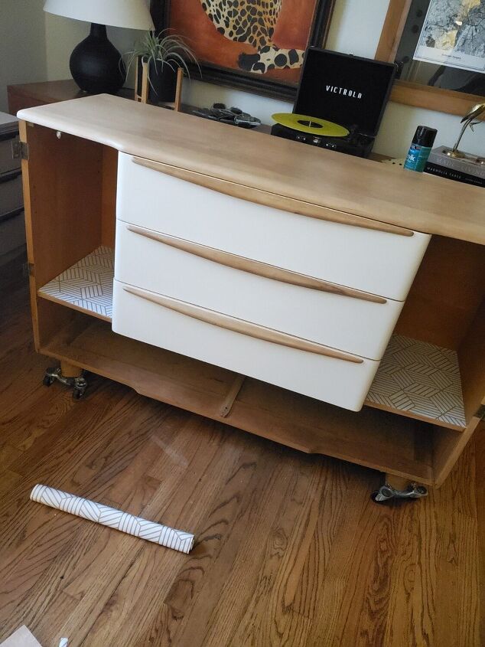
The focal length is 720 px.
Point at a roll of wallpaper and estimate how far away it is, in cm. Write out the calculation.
Location: (113, 518)
Endpoints: (32, 491), (193, 544)
Apparent span = sqrt((193 - 32)^2 + (544 - 491)^2) = 169 px
Physical span ≈ 48.2 cm
Distance = focal length * physical span / apparent span = 720 * 48.2 / 169 = 205.3 cm
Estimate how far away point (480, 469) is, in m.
2.515
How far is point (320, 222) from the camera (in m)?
1.874
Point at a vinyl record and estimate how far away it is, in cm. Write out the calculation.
Location: (310, 125)
Endpoints: (271, 116), (348, 133)
Apparent span = sqrt((348 - 271)^2 + (133 - 116)^2) = 79 px
Physical span ≈ 28.4 cm
Distance = focal length * physical span / apparent span = 720 * 28.4 / 79 = 258.8 cm
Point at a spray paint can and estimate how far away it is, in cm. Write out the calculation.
Location: (420, 148)
Endpoints: (411, 170), (428, 127)
Apparent span = sqrt((428 - 411)^2 + (170 - 127)^2) = 46 px
Physical span ≈ 13.5 cm
Distance = focal length * physical span / apparent span = 720 * 13.5 / 46 = 211.3 cm
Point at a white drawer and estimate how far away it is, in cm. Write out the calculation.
Location: (268, 232)
Endpoints: (119, 191), (415, 271)
Apparent span = sqrt((415 - 119)^2 + (271 - 191)^2) = 307 px
Physical span ≈ 82.0 cm
Distance = focal length * physical span / apparent span = 720 * 82.0 / 307 = 192.3 cm
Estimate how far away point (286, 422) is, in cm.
237.2
